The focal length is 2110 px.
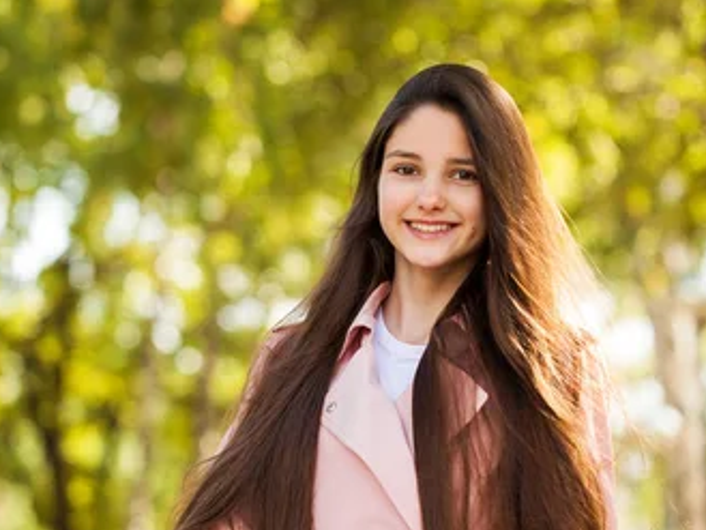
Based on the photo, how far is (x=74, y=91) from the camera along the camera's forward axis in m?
21.2

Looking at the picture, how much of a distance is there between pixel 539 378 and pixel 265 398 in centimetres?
52

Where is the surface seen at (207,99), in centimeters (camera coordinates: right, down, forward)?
(-122, -138, 1772)

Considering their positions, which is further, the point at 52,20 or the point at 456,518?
the point at 52,20

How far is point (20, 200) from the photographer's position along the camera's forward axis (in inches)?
745

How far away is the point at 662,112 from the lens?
2091cm

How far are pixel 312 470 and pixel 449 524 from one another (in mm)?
274

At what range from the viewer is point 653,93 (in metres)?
20.8

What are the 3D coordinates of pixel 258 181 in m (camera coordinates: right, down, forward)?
(-0.95, -0.85, 21.38)

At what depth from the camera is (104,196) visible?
62.0 feet

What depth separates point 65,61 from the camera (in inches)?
688

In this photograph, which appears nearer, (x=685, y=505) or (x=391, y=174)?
(x=391, y=174)

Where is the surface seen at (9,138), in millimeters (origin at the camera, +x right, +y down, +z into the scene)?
(-2674, -986, 16597)

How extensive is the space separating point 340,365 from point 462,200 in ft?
1.23

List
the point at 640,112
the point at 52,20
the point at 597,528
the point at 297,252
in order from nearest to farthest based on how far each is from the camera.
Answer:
the point at 597,528 → the point at 52,20 → the point at 640,112 → the point at 297,252

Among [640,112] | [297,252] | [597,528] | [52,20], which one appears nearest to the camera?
[597,528]

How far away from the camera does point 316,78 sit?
1941 cm

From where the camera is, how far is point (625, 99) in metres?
20.9

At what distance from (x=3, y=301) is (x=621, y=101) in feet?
39.0

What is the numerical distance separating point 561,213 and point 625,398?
407 mm

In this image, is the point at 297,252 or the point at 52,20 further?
the point at 297,252

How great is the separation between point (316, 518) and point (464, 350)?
41 cm

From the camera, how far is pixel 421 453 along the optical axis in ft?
12.0
